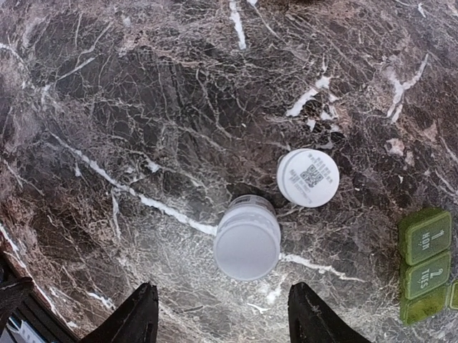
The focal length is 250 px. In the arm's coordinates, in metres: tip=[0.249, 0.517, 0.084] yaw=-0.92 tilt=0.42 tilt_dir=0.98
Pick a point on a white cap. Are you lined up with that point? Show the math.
White cap: pixel (308, 171)
Where the gripper would land: (237, 244)
Gap right in the picture ≈ 0.036 m
Gap up in the picture ≈ 0.052 m
Picture right, in the arm's axes = (cos(yaw), sin(yaw)) = (cos(-0.92), sin(-0.92)) = (0.606, -0.796)
Picture up, in the arm's axes = (-sin(yaw), cos(yaw)) = (0.796, 0.606)
Move = gap right * picture right + gap up * picture up = 0.036 * (0.606, -0.796) + 0.052 * (0.796, 0.606) = (0.063, 0.003) m
Target = tip + move = (0.249, 0.517) + (0.063, 0.003) = (0.312, 0.520) m
Distance to move = sqrt(0.063^2 + 0.003^2) = 0.063 m
Lined up (within 0.02 m)? 0.063 >= 0.02, so no
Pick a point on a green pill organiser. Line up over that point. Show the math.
Green pill organiser: pixel (425, 230)
Where the gripper would land: (237, 244)
Gap right in the picture ≈ 0.123 m
Gap up in the picture ≈ 0.015 m
Picture right, in the arm's axes = (cos(yaw), sin(yaw)) = (cos(-0.92), sin(-0.92)) = (0.606, -0.796)
Picture up, in the arm's axes = (-sin(yaw), cos(yaw)) = (0.796, 0.606)
Move = gap right * picture right + gap up * picture up = 0.123 * (0.606, -0.796) + 0.015 * (0.796, 0.606) = (0.086, -0.089) m
Target = tip + move = (0.249, 0.517) + (0.086, -0.089) = (0.335, 0.428) m
Distance to move = sqrt(0.086^2 + (-0.089)^2) = 0.124 m
Lined up already (within 0.02 m)? 0.124 >= 0.02, so no
